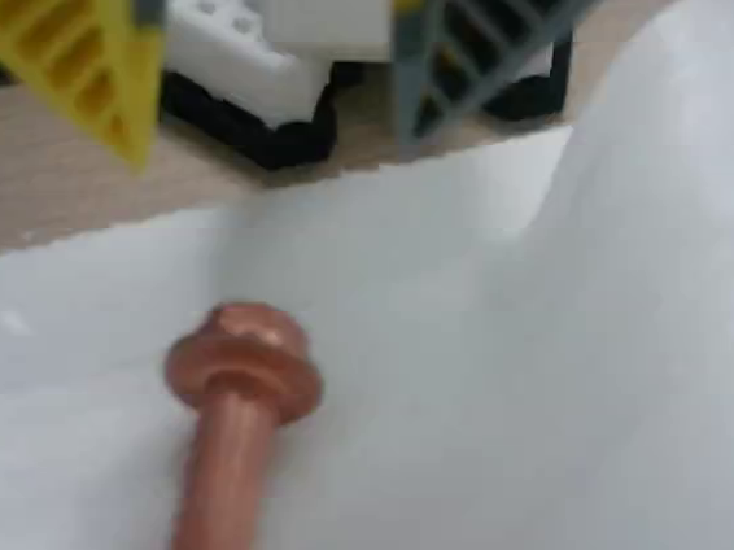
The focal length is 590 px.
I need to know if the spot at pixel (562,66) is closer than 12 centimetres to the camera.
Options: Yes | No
No
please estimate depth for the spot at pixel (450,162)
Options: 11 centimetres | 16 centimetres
16 centimetres
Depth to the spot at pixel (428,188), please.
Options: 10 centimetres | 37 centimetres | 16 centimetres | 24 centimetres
16 centimetres
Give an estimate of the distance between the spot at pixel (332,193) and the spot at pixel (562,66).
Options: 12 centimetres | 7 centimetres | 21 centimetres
7 centimetres
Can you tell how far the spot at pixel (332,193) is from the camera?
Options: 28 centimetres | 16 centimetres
16 centimetres
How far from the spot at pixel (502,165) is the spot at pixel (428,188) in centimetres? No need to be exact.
2 centimetres.
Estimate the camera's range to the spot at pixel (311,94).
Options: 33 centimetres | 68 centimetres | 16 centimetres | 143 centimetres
16 centimetres
